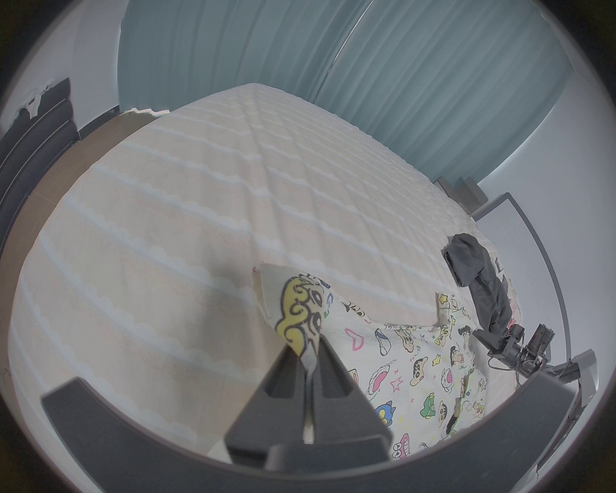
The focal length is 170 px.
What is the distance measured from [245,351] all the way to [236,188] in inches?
8.46

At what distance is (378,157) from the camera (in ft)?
2.042

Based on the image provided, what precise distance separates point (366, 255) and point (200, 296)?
25.0 centimetres

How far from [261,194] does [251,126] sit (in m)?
0.251

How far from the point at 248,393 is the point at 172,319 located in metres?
0.100

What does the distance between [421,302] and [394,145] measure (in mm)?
1233

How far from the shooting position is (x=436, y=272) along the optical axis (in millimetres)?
363

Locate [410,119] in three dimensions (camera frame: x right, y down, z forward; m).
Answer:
(0.715, -0.883, 0.858)

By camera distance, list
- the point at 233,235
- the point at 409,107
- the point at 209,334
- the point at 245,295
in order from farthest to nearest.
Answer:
1. the point at 409,107
2. the point at 233,235
3. the point at 245,295
4. the point at 209,334

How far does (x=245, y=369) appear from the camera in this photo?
128 millimetres

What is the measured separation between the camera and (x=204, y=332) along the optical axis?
13.3 cm

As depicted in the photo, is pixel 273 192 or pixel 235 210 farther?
pixel 273 192

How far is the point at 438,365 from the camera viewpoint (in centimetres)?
20.5

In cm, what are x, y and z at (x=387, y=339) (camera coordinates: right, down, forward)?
(10.1, 11.8, 18.1)

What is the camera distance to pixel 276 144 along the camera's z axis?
13.39 inches

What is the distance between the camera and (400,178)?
23.93 inches

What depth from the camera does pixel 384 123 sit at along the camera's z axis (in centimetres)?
92.1

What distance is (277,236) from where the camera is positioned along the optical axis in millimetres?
218

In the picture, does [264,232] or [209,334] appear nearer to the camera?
[209,334]

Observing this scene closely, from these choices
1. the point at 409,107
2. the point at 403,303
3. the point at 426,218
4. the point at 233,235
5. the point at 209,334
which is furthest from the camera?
the point at 409,107

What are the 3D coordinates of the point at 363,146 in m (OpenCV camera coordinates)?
(0.231, -0.412, 0.606)

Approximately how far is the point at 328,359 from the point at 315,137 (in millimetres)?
546

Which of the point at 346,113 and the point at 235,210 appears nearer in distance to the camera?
the point at 235,210
